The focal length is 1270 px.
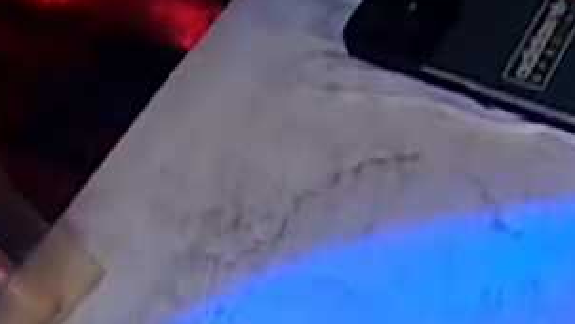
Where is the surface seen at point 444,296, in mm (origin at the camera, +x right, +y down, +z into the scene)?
(70, 60, 566)

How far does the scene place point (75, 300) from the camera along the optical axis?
594mm

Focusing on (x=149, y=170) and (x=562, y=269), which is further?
(x=149, y=170)

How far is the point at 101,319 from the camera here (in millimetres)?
589

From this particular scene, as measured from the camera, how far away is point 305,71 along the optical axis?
2.157 ft

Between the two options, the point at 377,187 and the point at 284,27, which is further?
the point at 284,27

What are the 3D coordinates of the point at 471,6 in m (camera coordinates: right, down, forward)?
(0.096, -0.082, 0.661)

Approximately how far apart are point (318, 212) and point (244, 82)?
0.298 ft

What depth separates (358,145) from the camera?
624 millimetres

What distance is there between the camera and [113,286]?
0.596 metres

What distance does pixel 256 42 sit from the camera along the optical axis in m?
0.675

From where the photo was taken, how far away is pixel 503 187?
0.595 m

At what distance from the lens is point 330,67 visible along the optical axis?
656 mm

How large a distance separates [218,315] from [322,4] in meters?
0.196

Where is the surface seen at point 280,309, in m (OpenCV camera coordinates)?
(-0.003, 0.066, 0.573)

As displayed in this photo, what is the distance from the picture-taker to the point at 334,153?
624mm

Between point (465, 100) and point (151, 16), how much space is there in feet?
1.395

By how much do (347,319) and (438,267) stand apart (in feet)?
0.159

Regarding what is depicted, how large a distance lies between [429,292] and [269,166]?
106 millimetres

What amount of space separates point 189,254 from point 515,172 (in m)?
0.158
